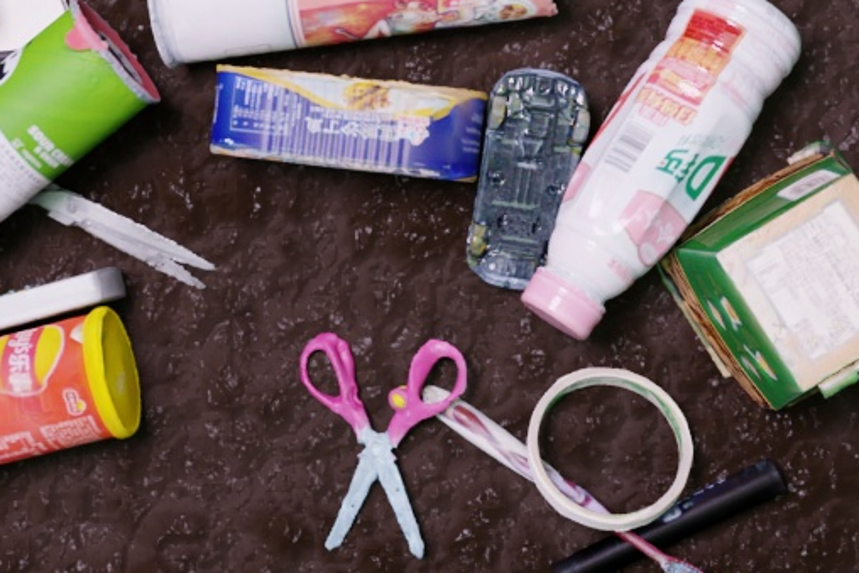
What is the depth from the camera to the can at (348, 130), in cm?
83.8
